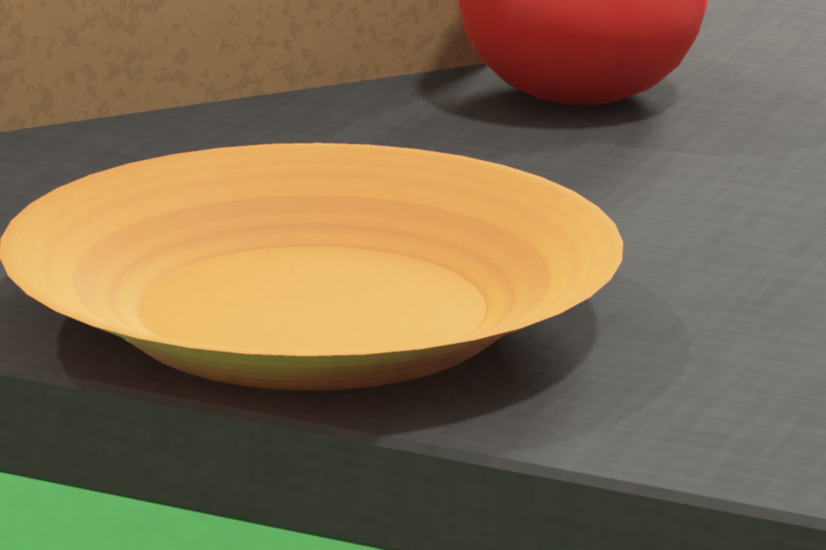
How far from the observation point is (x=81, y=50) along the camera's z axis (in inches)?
40.58

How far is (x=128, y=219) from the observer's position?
2.994ft

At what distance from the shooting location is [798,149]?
3.337 ft

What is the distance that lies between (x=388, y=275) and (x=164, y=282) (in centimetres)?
5.9

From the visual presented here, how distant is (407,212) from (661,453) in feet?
0.497

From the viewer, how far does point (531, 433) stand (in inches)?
31.99

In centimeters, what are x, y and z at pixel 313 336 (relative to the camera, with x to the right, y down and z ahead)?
(-2.5, 1.6, 86.0)

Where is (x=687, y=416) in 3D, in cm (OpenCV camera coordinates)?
(6.6, 3.4, 82.3)

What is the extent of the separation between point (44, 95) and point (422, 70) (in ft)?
0.424

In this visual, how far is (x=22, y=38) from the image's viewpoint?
102.1 cm

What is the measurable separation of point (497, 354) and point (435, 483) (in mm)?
63

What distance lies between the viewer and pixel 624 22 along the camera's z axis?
3.343ft

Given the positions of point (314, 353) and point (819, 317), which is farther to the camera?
point (819, 317)

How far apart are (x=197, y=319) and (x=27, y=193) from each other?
0.122 meters

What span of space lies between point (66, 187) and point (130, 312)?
56 millimetres

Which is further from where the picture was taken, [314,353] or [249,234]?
[249,234]

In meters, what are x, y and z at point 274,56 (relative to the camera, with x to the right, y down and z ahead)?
(-0.043, -0.068, 1.062)

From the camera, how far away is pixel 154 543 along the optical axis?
2842mm

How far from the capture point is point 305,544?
9.327ft

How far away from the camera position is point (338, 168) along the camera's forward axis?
0.941 metres
